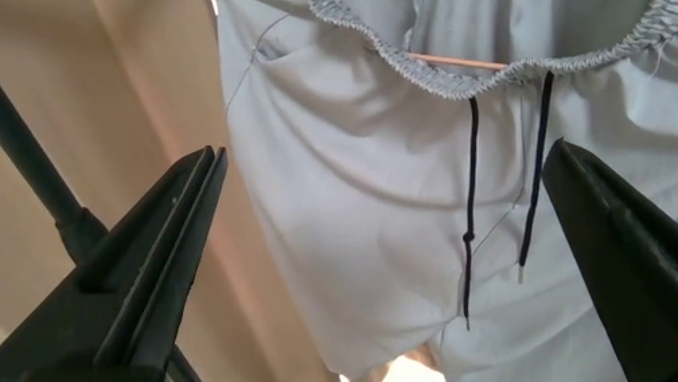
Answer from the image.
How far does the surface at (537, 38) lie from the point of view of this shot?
28.1cm

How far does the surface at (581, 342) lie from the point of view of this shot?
41.5cm

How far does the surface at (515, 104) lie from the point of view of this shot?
27.9cm

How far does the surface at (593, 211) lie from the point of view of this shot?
12.8cm

